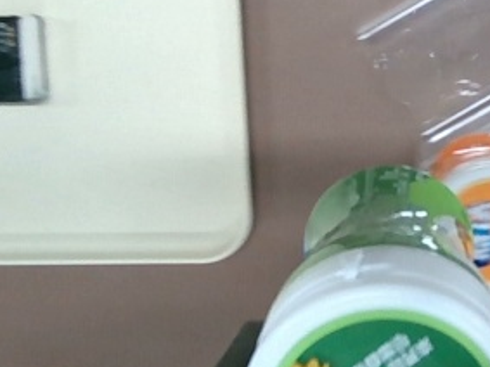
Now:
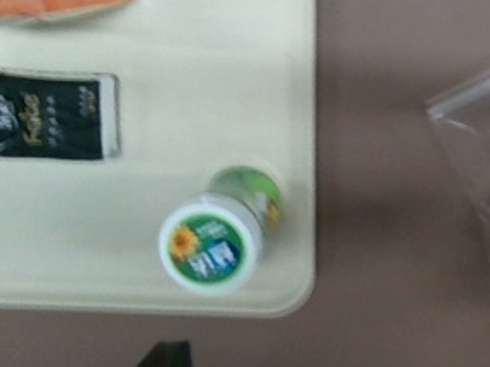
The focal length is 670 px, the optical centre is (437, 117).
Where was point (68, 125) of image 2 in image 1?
out of view
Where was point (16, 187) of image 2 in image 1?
out of view
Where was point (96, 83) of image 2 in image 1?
[14, 19]
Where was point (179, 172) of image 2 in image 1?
[108, 115]
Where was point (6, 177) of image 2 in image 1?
out of view
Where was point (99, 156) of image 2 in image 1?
[21, 97]
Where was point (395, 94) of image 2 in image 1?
[325, 21]
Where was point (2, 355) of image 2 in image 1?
out of view
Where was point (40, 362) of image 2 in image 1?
out of view
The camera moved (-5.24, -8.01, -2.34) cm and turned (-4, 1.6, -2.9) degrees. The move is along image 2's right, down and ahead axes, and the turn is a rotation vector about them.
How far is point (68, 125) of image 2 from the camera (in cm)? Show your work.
In image 1: out of view, so can't triangulate
Estimated depth ≈ 41.5 cm
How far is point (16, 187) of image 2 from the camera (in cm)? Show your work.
In image 1: out of view, so can't triangulate
Estimated depth ≈ 45.3 cm
